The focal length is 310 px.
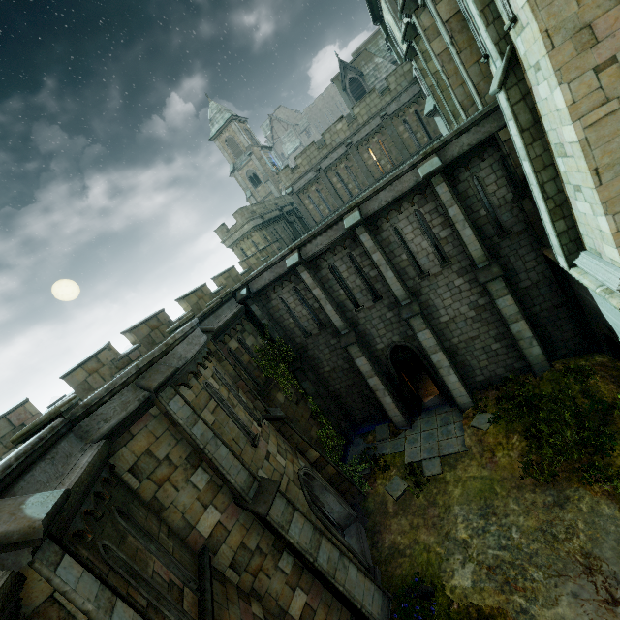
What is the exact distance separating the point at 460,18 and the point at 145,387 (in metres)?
13.7

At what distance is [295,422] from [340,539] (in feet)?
18.2

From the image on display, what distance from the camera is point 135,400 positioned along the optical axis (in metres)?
7.25

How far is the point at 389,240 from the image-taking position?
1291 cm

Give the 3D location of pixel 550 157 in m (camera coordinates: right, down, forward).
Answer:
(6.30, -4.00, 8.12)

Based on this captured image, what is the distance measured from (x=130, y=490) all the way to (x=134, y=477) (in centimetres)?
27

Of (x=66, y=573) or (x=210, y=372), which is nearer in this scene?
(x=66, y=573)

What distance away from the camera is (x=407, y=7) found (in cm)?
1228

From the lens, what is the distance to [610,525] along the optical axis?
7.88 meters

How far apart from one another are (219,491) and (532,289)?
12909mm

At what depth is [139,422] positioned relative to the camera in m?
7.39

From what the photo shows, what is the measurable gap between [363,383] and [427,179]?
391 inches

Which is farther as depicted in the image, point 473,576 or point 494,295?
point 494,295

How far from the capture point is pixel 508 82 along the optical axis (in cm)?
774

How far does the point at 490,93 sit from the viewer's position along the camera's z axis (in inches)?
330

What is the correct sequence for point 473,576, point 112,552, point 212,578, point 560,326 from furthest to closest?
point 560,326, point 473,576, point 212,578, point 112,552

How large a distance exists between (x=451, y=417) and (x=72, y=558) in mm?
14124

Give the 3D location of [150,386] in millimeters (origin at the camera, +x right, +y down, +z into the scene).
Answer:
(-3753, 1791, 7301)

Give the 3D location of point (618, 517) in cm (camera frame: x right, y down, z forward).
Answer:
(783, 528, 787)

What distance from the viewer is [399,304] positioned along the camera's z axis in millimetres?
13461

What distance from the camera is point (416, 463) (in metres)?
13.3

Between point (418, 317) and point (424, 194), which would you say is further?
point (418, 317)

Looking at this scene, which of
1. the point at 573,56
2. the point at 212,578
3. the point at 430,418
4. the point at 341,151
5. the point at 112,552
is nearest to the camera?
the point at 112,552
